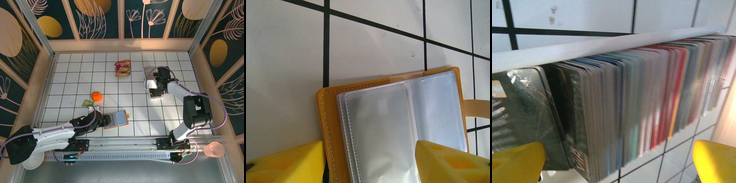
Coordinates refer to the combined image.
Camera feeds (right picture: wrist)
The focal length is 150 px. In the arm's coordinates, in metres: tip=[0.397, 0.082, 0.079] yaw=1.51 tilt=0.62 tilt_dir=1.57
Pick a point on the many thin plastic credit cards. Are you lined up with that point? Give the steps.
Many thin plastic credit cards: pixel (644, 103)
Going straight down, the gripper lands at: (609, 141)
Offset right in the picture: about 0.029 m
Offset up in the picture: about 0.020 m
Picture right, in the arm's axes = (cos(yaw), sin(yaw)) = (cos(1.51), sin(1.51)) = (0.061, 0.998)
Picture up, in the arm's axes = (-sin(yaw), cos(yaw)) = (-0.998, 0.061)
Move = offset right * picture right + offset up * picture up = 0.029 * (0.061, 0.998) + 0.020 * (-0.998, 0.061) = (-0.018, 0.030) m
Target = tip + move = (0.397, 0.082) + (-0.018, 0.030) = (0.379, 0.112) m
Length of the move = sqrt((-0.018)^2 + 0.030^2) = 0.035 m
Lined up (within 0.02 m)? 0.035 >= 0.02, so no
